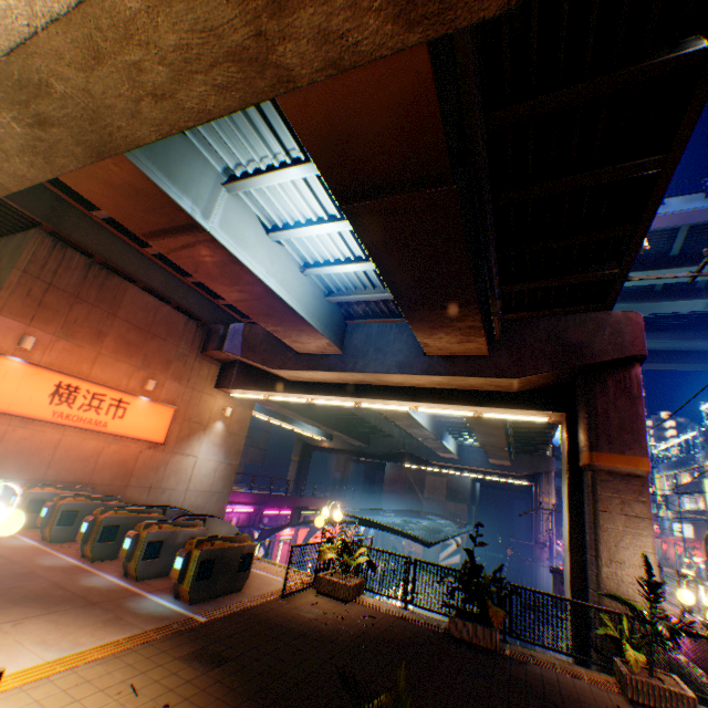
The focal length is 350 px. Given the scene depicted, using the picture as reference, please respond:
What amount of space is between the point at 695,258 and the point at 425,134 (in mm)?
34404

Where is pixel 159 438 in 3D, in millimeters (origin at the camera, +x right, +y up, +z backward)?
(-8274, -3606, -15086)

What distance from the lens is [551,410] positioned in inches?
457

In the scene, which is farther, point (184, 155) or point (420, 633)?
point (420, 633)

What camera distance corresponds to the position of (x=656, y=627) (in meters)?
7.15

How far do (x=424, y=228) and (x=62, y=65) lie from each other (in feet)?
17.9

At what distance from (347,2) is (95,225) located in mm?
13757

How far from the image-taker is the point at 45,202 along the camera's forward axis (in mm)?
11609

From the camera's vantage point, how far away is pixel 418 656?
697 centimetres

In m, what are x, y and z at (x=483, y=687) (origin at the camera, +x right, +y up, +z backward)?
(2.29, -5.88, -6.24)

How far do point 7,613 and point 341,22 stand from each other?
31.2 ft

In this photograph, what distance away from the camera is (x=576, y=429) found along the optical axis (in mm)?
11039

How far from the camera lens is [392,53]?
338 centimetres

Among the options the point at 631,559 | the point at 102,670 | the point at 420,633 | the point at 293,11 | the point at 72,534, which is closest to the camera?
the point at 293,11

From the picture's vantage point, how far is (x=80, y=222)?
12.5m

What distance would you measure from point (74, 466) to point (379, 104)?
14.6 meters

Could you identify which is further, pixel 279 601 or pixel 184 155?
pixel 279 601

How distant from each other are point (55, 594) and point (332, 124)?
9708 mm

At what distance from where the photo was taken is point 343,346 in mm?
14055

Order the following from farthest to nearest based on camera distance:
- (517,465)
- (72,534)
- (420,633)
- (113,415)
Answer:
1. (517,465)
2. (113,415)
3. (72,534)
4. (420,633)

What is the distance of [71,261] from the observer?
12.2 meters

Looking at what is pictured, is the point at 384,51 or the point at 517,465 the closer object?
the point at 384,51

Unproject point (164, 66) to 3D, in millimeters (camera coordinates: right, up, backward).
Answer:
(-2072, 3134, -3865)
